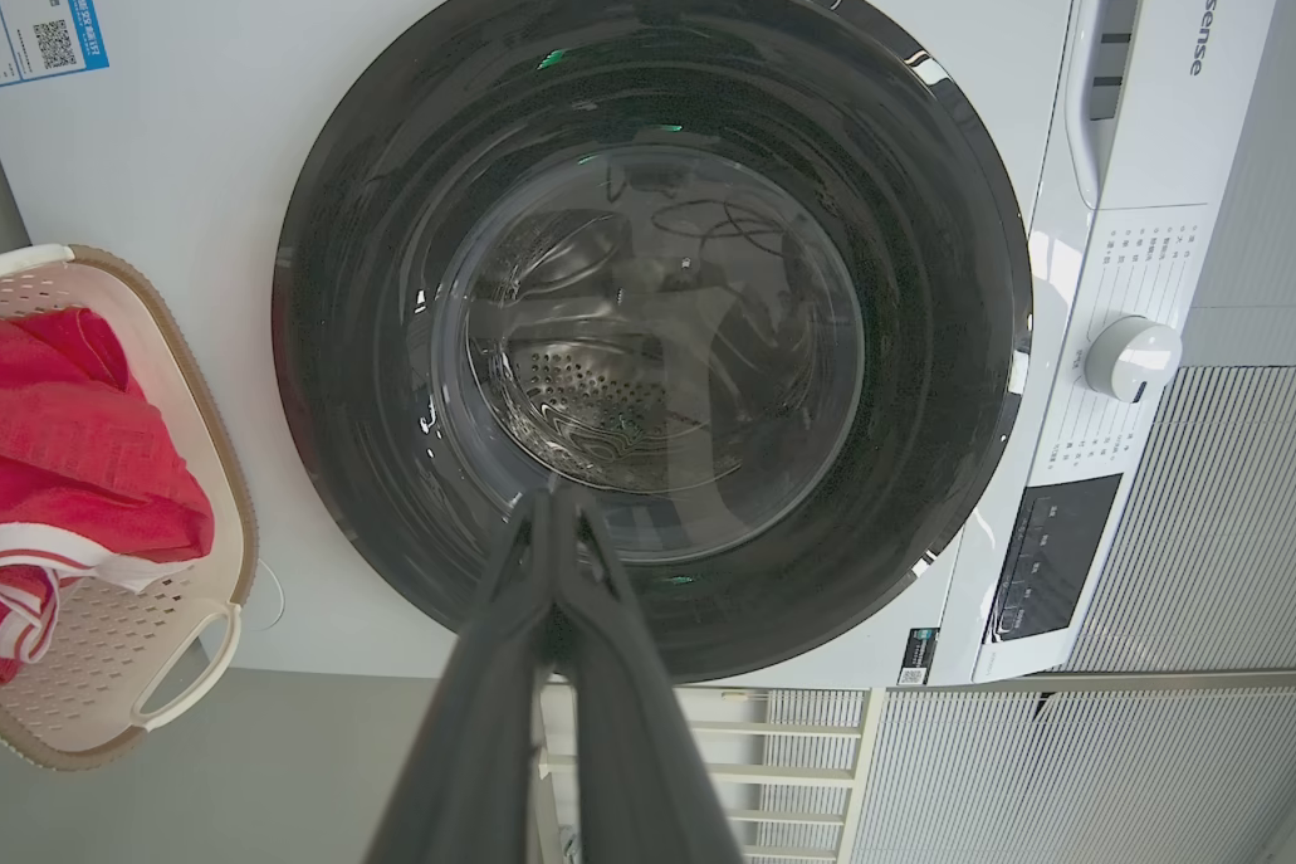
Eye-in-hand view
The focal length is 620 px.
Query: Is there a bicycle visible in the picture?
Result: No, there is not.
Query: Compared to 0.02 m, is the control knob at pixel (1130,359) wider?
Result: Yes.
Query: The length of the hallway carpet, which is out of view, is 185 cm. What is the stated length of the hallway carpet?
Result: 185 cm.
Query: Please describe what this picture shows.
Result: A dark gripper is held in front of a white front-loading washing machine, with a basket of red and white fabric beside it, and the view is turned on its side.
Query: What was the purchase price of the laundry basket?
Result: The photo cannot tell that.
